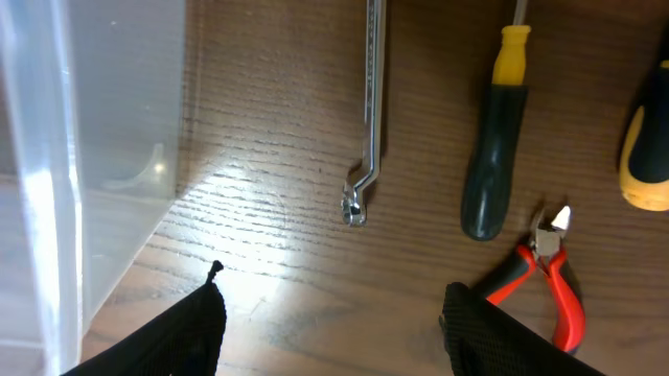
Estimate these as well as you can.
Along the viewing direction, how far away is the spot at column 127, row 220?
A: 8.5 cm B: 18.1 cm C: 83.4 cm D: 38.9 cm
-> B
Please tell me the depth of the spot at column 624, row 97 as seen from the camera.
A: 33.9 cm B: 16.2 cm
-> B
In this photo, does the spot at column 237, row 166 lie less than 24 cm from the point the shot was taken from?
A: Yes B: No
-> A
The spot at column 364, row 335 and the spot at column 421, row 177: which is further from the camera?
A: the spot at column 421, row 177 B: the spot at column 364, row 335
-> B
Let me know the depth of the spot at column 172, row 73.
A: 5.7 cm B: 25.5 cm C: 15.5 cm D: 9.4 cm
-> C
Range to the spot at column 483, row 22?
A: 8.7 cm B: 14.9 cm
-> B
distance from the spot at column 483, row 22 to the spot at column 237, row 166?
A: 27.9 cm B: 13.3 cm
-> B
